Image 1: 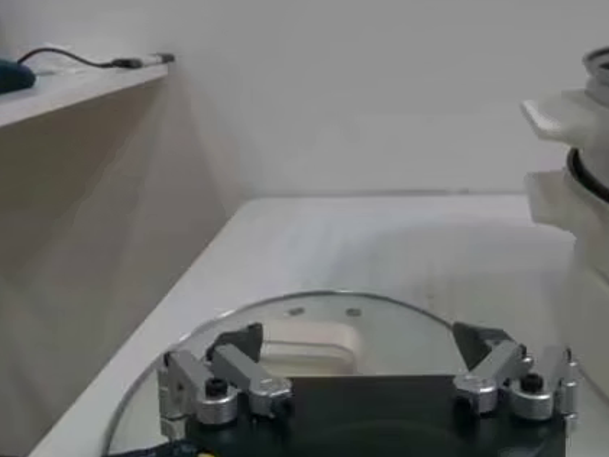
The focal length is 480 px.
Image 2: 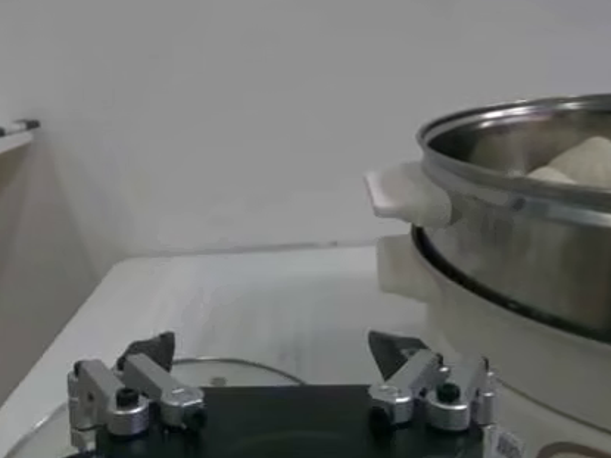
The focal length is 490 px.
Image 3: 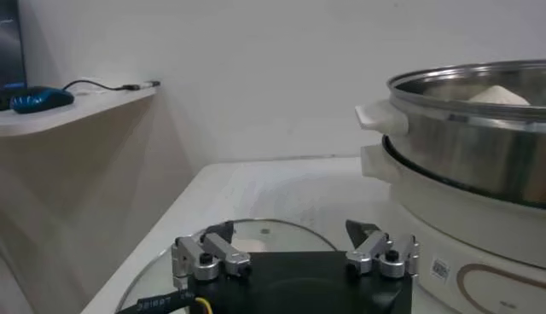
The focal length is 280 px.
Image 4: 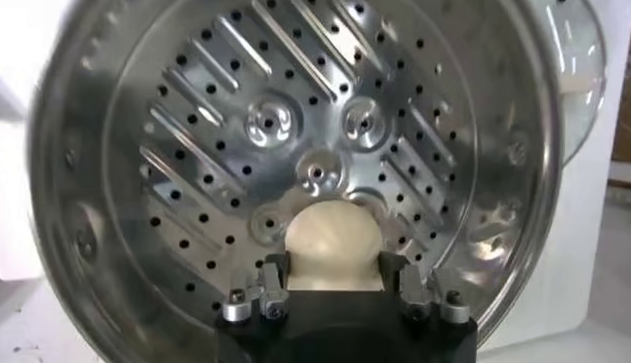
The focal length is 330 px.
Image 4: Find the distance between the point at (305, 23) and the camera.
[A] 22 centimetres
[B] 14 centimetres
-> A
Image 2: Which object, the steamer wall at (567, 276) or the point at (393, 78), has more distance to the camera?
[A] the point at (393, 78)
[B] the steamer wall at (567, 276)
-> A
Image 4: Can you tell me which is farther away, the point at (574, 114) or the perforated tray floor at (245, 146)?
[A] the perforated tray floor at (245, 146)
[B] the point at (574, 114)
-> B
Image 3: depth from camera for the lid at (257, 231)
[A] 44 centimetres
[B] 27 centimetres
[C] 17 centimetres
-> A
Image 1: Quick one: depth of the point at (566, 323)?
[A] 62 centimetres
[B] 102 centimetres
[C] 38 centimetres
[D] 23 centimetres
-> C
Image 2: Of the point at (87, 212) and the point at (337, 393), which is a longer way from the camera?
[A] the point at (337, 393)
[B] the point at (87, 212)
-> B
